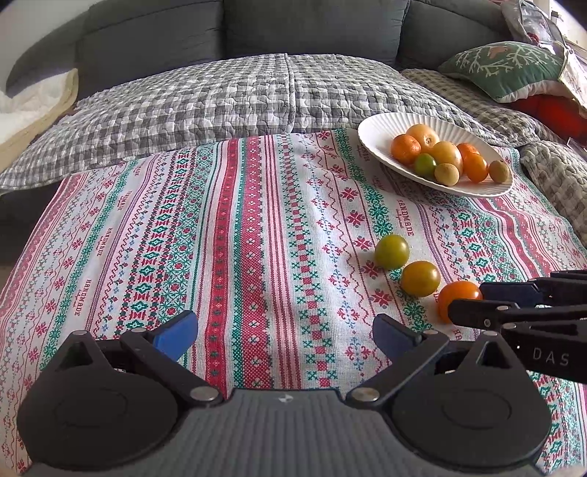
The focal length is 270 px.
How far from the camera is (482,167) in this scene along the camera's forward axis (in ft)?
0.805

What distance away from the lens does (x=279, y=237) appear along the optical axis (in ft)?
0.759

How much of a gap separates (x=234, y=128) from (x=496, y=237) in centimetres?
35.7

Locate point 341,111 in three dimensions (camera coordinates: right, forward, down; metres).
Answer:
(0.081, 0.358, -0.205)

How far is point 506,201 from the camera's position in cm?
26.5

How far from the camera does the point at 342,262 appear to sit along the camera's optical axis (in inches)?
8.55

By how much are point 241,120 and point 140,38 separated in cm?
71.6

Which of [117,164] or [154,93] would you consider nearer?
[117,164]

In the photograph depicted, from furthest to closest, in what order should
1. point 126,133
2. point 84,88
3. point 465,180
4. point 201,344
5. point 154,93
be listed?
point 84,88
point 154,93
point 126,133
point 465,180
point 201,344

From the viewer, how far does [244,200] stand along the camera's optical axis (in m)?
0.269

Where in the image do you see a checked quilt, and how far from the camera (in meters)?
[239, 95], 0.353 meters

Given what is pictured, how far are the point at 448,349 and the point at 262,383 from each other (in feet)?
0.371

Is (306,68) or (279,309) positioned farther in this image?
(306,68)

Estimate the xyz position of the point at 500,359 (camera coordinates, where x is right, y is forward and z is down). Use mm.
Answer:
(72, 65, 36)

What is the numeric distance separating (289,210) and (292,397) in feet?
0.686

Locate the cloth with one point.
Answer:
(239, 239)

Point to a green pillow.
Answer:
(506, 70)

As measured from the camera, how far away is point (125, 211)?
273mm

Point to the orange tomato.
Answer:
[454,290]

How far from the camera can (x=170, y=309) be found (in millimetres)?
193

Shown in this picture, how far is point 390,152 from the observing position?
0.303 m
